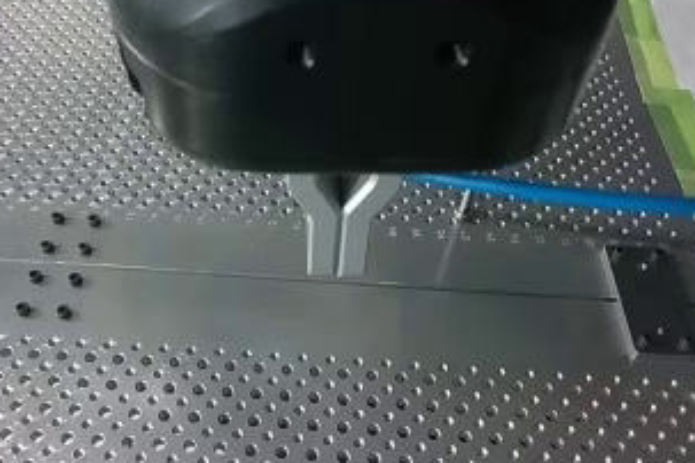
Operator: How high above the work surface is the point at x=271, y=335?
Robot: Around 0.0 cm.
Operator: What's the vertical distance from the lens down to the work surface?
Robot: Around 43.9 cm.
